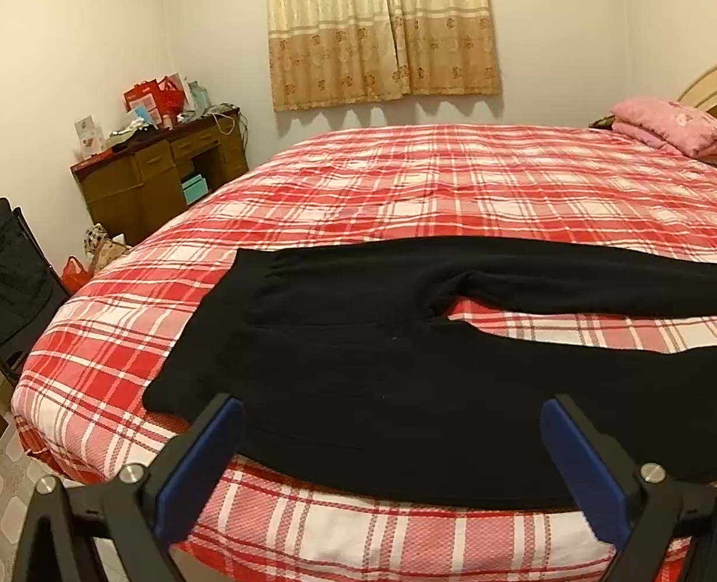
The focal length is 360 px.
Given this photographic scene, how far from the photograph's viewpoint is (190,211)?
25.44 inches

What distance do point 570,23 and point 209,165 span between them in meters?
2.243

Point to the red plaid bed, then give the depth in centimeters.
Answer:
(459, 188), 57.8 centimeters

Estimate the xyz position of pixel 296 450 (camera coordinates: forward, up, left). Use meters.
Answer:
(0.217, -0.104, 0.042)

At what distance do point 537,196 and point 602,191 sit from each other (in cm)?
14.6

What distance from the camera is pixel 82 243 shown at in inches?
58.63

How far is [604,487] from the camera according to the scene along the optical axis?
0.059 meters

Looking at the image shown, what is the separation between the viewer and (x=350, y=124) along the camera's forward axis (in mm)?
1908

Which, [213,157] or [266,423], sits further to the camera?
[213,157]

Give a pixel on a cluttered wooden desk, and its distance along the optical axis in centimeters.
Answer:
(162, 170), 145.6 centimeters

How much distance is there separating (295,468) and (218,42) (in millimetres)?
2457

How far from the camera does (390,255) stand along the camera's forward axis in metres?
0.398

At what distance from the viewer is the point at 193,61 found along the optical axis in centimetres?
184.2

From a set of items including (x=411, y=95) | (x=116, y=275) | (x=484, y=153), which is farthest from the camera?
(x=411, y=95)

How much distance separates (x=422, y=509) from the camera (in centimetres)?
18.2

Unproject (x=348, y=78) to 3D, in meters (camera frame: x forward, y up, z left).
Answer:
(1.718, 1.158, 0.074)

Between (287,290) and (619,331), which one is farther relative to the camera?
(287,290)

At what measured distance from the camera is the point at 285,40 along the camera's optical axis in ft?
5.405

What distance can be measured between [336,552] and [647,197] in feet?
2.313
